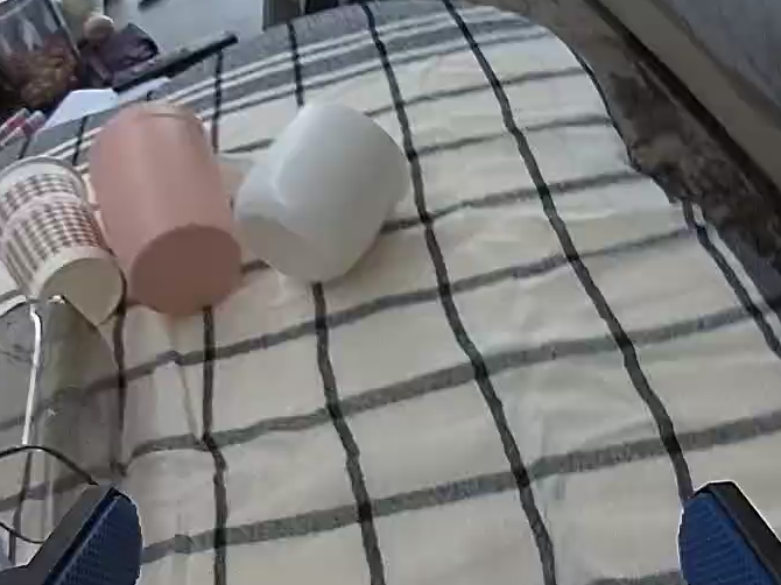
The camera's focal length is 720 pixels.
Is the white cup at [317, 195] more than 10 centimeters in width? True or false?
false
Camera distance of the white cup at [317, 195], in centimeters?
Roughly 30.9 centimeters from the viewpoint.
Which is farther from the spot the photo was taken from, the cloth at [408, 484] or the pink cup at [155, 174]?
The pink cup is the farther one.
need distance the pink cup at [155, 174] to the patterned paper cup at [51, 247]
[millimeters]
Looks like 68 millimeters.
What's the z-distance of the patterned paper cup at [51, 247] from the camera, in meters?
Close to 0.338 meters.
